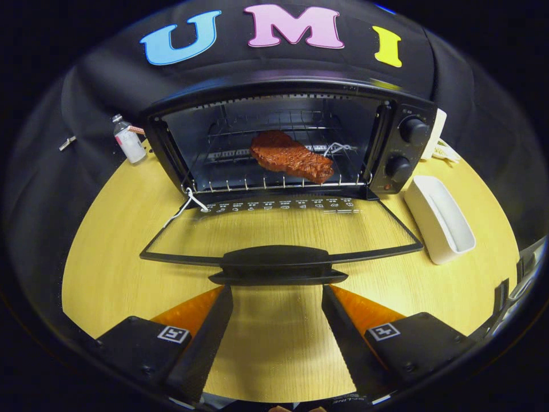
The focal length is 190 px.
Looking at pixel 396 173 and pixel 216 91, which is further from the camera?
pixel 396 173

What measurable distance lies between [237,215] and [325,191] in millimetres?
128

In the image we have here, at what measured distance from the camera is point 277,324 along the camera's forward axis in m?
0.156

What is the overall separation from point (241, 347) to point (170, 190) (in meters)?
0.312

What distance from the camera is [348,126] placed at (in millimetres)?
247

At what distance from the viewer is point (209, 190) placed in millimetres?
260

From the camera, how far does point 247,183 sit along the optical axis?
0.861 feet

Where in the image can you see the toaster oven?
(291, 137)

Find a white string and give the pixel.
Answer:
[184, 206]

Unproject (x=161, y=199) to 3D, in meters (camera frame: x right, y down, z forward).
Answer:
(-0.207, -0.016, 0.300)

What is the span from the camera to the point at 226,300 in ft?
0.400

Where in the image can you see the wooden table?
(103, 268)

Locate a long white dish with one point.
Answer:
(441, 220)

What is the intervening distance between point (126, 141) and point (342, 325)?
0.570m

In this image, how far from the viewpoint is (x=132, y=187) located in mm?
343

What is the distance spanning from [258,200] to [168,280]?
17.7 cm

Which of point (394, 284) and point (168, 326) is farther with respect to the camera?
point (394, 284)

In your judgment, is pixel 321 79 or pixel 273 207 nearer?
pixel 321 79

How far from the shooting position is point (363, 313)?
8.5 cm

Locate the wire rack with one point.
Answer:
[246,183]

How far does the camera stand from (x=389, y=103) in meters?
0.128

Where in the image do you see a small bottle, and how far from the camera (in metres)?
[128,139], 0.345 metres

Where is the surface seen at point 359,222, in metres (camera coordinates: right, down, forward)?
(0.114, 0.024, 0.230)
